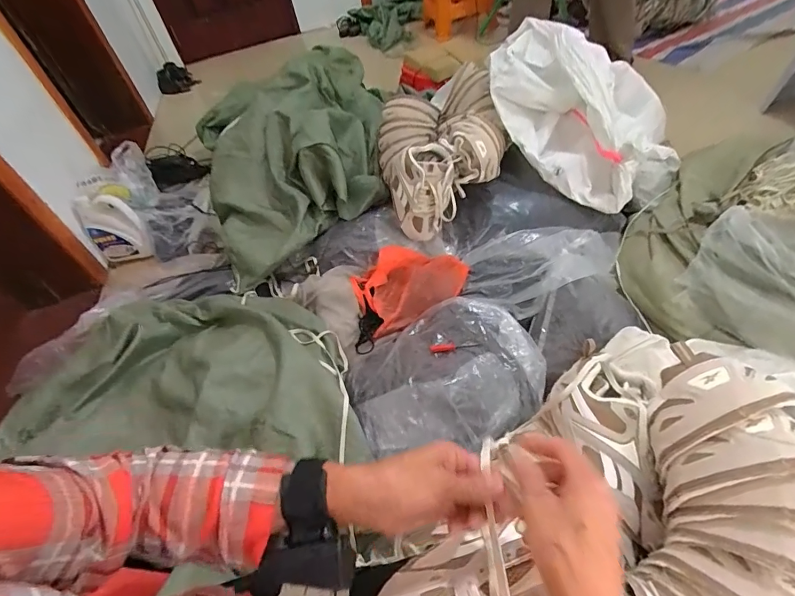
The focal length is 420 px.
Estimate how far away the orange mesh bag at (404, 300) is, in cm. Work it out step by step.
Edges: (356, 343), (469, 270)
Real size ≈ 31.1 cm
Size in pixels = sqrt((469 - 356)^2 + (343 - 270)^2) = 135 px
Depth = focal length * real size / size in pixels = 420 * 31.1 / 135 = 96.8 cm
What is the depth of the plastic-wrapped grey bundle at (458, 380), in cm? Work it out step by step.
Edges: (364, 433), (529, 335)
Real size ≈ 36.4 cm
Size in pixels = sqrt((529 - 364)^2 + (433 - 335)^2) = 192 px
Depth = focal length * real size / size in pixels = 420 * 36.4 / 192 = 79.6 cm
